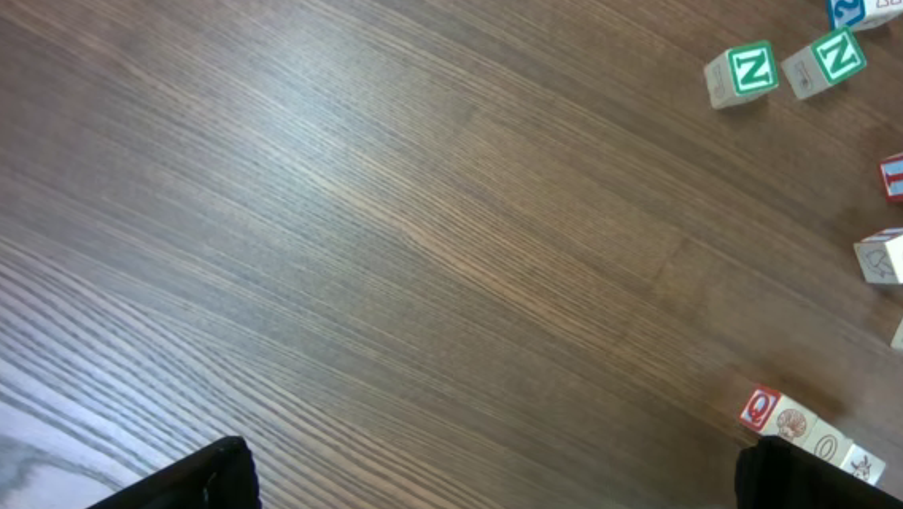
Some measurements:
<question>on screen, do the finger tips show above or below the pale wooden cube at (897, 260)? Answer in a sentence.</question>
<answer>The finger tips appear below the pale wooden cube at (897, 260) in the camera image.</answer>
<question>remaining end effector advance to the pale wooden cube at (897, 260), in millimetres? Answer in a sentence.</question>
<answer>The forward offset of the pale wooden cube at (897, 260) from the gripper's fingertips along the tool axis is 236 mm.</answer>
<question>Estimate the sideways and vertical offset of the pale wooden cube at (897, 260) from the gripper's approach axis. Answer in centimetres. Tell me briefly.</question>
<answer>The gripper should go 25.7 cm right and 6.2 cm down.</answer>
